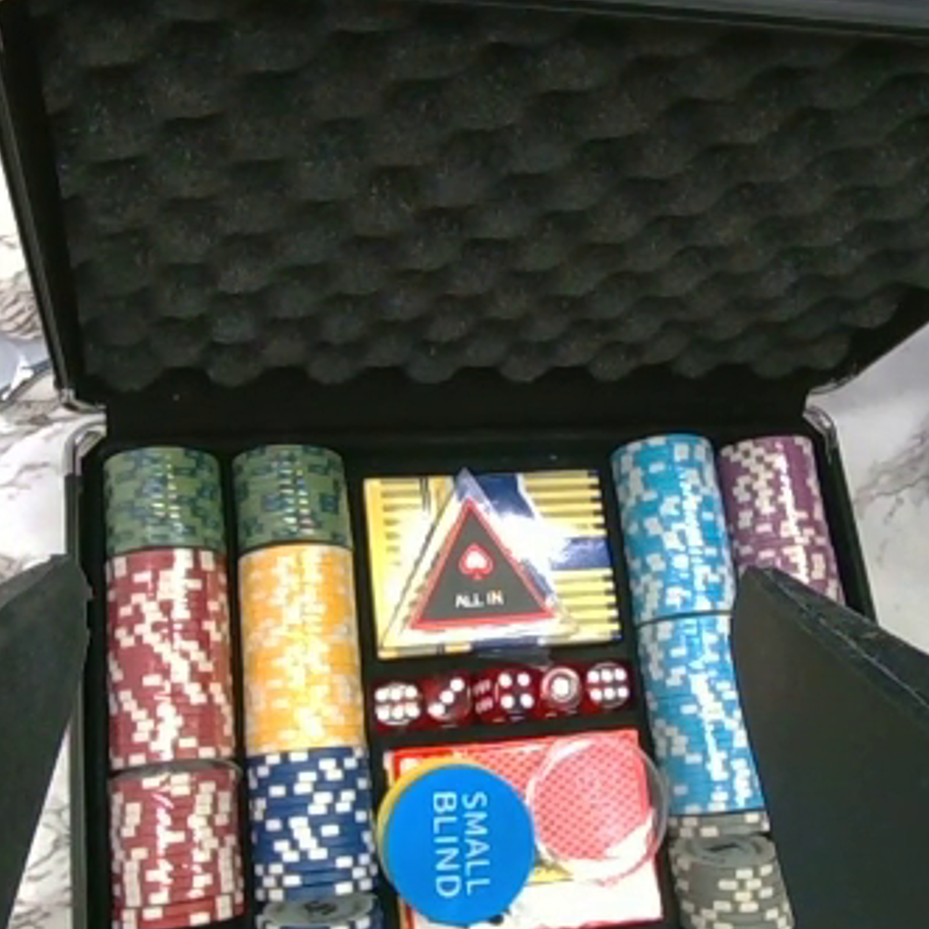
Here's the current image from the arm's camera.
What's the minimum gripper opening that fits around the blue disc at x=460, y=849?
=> roughly 4.9cm
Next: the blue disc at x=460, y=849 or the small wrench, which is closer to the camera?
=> That would be the blue disc.
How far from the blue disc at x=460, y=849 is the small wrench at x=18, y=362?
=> 23.9cm or so.
